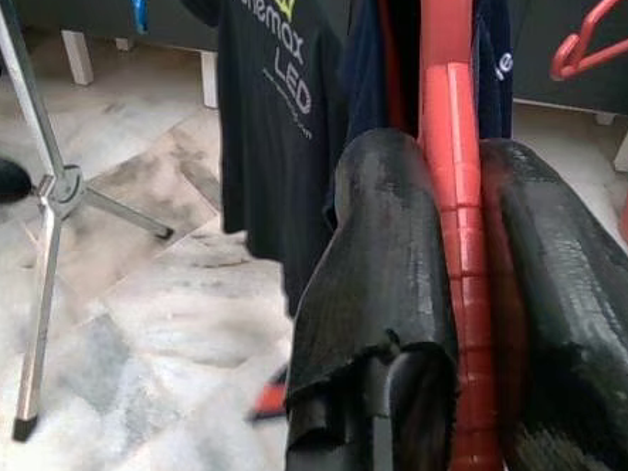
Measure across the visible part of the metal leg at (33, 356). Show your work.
Actual size ≈ 34.7 cm
Edge pixels: (23, 440), (53, 210)
Apparent size = √((53 - 23)² + (440 - 210)²) = 232 px
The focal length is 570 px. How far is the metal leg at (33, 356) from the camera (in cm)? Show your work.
Distance from the camera = focal length × actual size / apparent size = 570 × 34.7 / 232 = 85.3 cm
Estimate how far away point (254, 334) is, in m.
1.004
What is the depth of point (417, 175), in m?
0.079
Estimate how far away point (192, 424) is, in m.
0.872
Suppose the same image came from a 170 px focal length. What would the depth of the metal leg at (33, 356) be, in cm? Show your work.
Distance from the camera = focal length × actual size / apparent size = 170 × 34.7 / 232 = 25.4 cm
